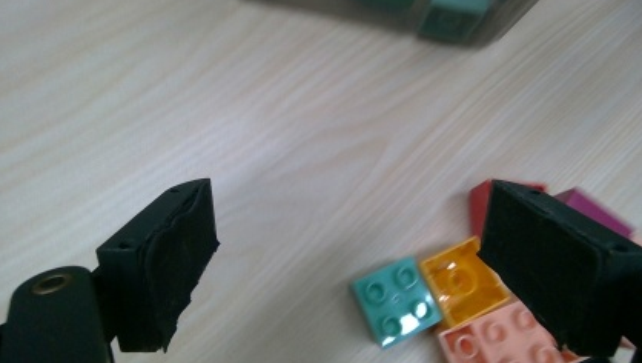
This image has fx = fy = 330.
Guess how far the spot at (x=56, y=137) is from the lens. [cm] Number only. -> 18.8
Is the spot at (x=172, y=257) nearer the camera than the spot at (x=592, y=173), or is it the reverse? -> spot at (x=172, y=257)
The spot at (x=550, y=31) — depth (cm)? Number only. -> 23.6
how far between the spot at (x=56, y=137) and the spot at (x=550, y=31)
[cm] Number only. -> 32.9
Quick check: how far is the spot at (x=592, y=173) from the spot at (x=395, y=219) (cm)? Number only. -> 12.7
Tell me the distance from the viewpoint to the spot at (x=395, y=219). [cm] Number only. -> 18.5
Tell me how far into the scene the spot at (x=455, y=348) sits, measured from the camera. [cm] Number only. -> 14.7
I'm checking: the spot at (x=14, y=69) further than 8 cm from the camera? Yes or no? -> Yes.
